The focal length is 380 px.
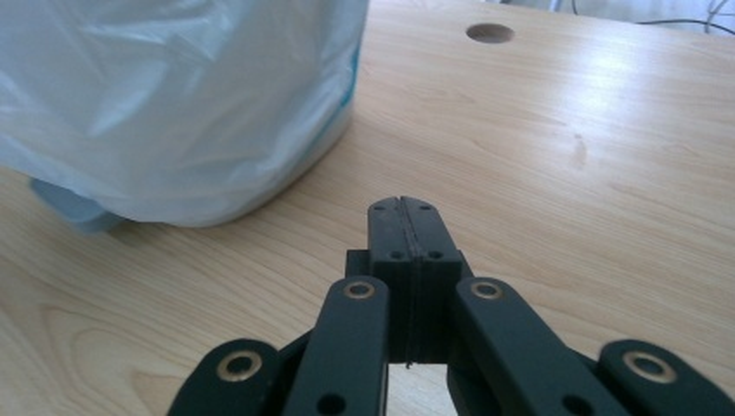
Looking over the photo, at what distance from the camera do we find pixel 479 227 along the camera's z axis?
222mm

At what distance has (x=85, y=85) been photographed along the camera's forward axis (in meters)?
0.12

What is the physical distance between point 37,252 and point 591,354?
0.31 metres

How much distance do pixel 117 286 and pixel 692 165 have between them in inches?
14.33

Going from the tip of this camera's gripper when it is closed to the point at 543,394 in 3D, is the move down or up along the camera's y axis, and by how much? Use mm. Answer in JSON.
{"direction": "down", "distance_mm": 17}

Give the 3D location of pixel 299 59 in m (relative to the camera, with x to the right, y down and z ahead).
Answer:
(-0.030, -0.066, 0.168)

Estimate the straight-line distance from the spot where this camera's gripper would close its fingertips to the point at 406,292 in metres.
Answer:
0.03

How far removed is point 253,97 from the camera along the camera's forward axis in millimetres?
159

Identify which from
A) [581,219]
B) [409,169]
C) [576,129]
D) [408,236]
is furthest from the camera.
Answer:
[576,129]

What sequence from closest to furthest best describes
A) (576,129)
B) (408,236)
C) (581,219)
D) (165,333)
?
(408,236) < (165,333) < (581,219) < (576,129)

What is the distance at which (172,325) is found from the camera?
7.50 inches

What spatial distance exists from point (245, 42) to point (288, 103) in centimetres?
4.4

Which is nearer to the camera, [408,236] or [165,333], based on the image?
[408,236]

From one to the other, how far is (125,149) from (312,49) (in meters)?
0.09

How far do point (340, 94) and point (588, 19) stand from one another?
354 millimetres

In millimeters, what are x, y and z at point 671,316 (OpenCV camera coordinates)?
(148, 53, 181)

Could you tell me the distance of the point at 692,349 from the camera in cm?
17.1

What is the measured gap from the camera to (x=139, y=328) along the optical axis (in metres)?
0.19

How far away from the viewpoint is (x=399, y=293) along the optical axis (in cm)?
8.1

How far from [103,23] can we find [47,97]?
0.100 feet

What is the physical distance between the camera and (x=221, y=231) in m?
0.23

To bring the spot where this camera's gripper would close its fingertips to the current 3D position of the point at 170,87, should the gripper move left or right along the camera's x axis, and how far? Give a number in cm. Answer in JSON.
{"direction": "left", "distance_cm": 7.6}

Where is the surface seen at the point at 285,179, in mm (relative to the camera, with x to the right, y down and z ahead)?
(-51, -18, 238)

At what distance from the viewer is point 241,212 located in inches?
9.03

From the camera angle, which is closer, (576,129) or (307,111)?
(307,111)

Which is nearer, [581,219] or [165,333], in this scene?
[165,333]

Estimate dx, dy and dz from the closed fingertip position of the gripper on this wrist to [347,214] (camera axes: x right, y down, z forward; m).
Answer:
(-0.021, -0.002, 0.122)
